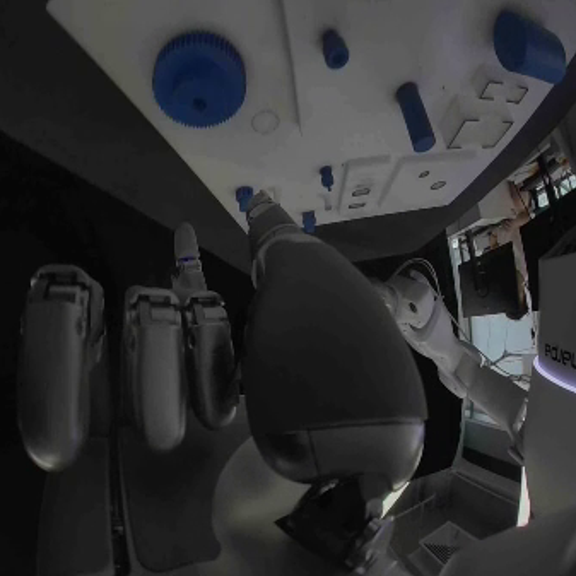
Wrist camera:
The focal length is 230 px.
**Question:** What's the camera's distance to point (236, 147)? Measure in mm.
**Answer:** 189mm.

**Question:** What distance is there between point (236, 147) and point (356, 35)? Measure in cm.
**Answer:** 12.9cm.

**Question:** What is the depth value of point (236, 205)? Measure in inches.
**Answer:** 11.5in.

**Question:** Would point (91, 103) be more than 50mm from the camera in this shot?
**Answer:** Yes.

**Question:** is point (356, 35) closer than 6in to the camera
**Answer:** Yes.

